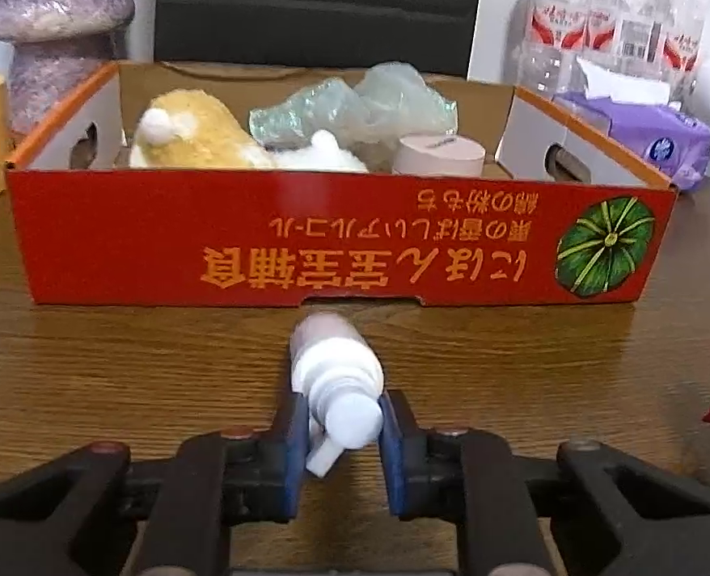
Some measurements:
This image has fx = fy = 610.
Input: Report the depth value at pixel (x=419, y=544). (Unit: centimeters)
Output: about 17.7 cm
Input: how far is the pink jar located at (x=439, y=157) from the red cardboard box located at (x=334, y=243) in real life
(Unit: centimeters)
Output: about 10.9 cm
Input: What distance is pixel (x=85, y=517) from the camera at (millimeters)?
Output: about 72 mm
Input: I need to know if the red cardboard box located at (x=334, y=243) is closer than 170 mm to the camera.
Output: no
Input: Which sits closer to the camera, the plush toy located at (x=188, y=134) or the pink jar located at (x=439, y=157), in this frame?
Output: the plush toy
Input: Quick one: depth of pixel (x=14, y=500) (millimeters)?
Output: about 76 mm
